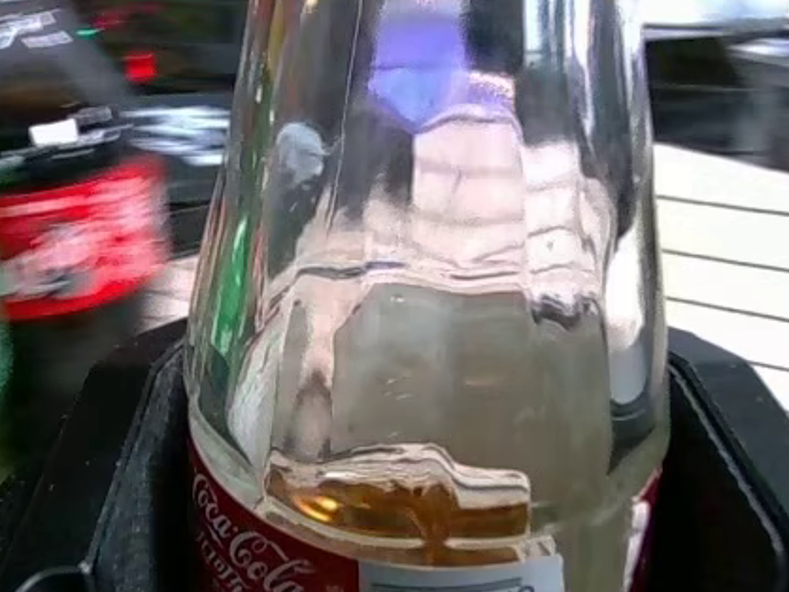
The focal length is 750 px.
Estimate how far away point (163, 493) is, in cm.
6.9
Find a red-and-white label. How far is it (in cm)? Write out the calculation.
Position in the image: (80, 246)
Endpoints: (69, 185), (99, 303)
Apparent size = sqrt((99 - 69)^2 + (303 - 185)^2) = 122 px
Real size: about 3.0 cm
Depth = focal length * real size / apparent size = 750 * 3.0 / 122 = 18.4 cm
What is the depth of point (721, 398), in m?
0.069
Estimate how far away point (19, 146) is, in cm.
16.7
